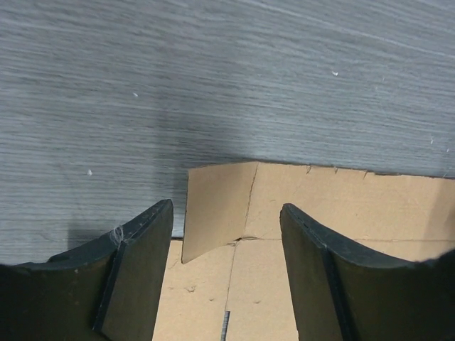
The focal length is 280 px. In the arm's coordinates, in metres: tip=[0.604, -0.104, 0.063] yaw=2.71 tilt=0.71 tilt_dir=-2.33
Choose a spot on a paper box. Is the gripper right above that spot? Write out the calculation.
Paper box: at (400, 216)
Going straight down, the gripper lands at: (213, 190)
Gap right in the image ≈ 0.168 m
Gap up in the image ≈ -0.037 m
Image right, in the arm's axes = (cos(yaw), sin(yaw)) = (cos(2.71), sin(2.71)) = (-0.908, 0.418)
Image up, in the arm's axes = (-sin(yaw), cos(yaw)) = (-0.418, -0.908)
Move = gap right × image right + gap up × image up = 0.168 × (-0.908, 0.418) + (-0.037) × (-0.418, -0.908) = (-0.137, 0.104) m
Target = tip + move = (0.604, -0.104) + (-0.137, 0.104) = (0.467, 0.000) m
Distance to move = √((-0.137)² + 0.104²) = 0.172 m
Lined up (within 0.02 m)? 0.172 ≥ 0.02, so no
